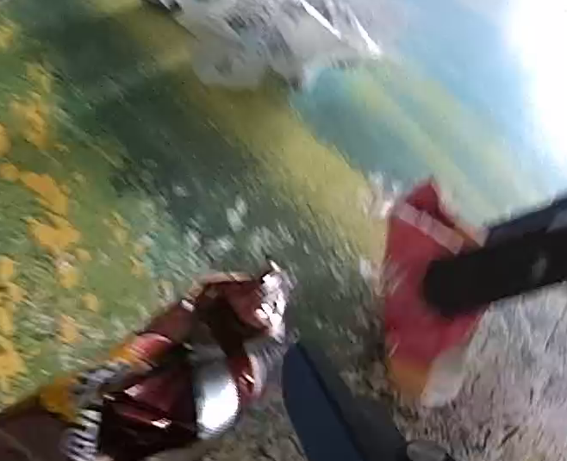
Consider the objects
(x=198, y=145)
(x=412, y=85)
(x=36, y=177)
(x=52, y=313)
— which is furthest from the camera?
(x=412, y=85)

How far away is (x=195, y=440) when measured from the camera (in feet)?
0.436

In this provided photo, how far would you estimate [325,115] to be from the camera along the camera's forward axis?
24.0cm

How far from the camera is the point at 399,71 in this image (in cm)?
26.8

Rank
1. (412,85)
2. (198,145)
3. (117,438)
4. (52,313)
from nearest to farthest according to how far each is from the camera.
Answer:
1. (117,438)
2. (52,313)
3. (198,145)
4. (412,85)

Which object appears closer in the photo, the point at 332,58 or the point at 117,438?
the point at 117,438

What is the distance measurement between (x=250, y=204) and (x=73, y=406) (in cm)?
10.9

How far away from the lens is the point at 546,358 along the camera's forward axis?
0.181 metres

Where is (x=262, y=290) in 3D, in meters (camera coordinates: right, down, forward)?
(-0.006, 0.018, 0.161)

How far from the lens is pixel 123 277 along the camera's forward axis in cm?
17.9

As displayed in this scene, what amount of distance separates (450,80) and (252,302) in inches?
7.20

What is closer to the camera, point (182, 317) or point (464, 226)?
point (182, 317)

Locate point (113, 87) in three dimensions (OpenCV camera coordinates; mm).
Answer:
(-79, -69, 237)

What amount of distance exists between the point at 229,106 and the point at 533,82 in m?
0.187

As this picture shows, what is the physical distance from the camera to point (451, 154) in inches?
9.29

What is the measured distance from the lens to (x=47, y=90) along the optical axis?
0.233 m

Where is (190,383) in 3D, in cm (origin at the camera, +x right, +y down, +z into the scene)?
(-2.4, 4.1, 13.7)

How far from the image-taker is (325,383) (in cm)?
10.1

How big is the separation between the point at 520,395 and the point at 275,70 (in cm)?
16.7

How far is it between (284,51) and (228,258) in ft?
0.309

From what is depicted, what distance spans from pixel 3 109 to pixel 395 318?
0.196m

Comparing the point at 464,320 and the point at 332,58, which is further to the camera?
the point at 332,58

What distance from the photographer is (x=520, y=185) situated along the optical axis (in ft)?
0.758
